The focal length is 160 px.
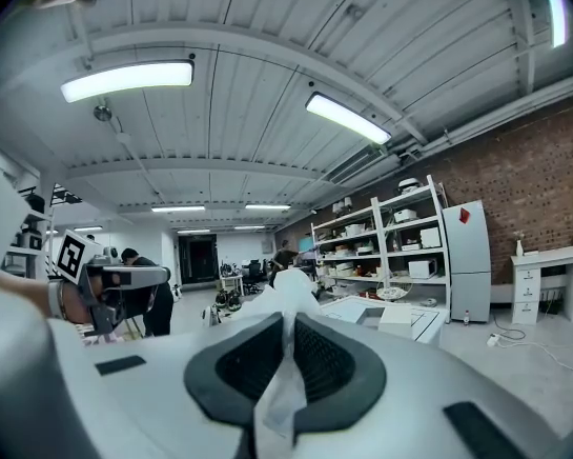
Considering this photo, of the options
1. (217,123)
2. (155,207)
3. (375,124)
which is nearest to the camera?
(375,124)

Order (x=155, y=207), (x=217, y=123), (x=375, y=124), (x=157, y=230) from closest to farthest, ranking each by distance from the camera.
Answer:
(x=375, y=124) < (x=217, y=123) < (x=155, y=207) < (x=157, y=230)

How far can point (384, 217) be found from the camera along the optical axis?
2898 millimetres

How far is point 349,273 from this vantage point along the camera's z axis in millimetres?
3225

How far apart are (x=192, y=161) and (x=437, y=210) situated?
3649 millimetres

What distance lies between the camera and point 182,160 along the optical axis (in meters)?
2.228

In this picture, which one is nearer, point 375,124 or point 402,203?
point 375,124

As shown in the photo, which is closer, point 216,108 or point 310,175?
point 216,108

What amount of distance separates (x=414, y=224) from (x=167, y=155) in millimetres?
3930

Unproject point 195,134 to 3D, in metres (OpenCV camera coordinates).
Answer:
(-1.247, -1.306, 1.840)

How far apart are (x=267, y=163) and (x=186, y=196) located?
2.320 metres

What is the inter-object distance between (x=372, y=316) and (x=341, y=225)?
137.87 inches

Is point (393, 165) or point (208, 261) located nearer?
point (393, 165)

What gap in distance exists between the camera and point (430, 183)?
164.1 centimetres

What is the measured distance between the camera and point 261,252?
21.125ft

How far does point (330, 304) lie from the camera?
1.154 metres

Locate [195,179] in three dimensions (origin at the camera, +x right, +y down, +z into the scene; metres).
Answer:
(-1.865, -1.031, 2.949)

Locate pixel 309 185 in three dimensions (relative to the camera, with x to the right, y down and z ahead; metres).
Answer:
(0.540, -1.033, 3.661)

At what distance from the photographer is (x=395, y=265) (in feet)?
8.823

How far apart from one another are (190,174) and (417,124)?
402.6 centimetres

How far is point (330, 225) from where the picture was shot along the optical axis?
398.0 centimetres

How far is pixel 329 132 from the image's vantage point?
213.1 centimetres

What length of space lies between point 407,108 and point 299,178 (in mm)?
2164
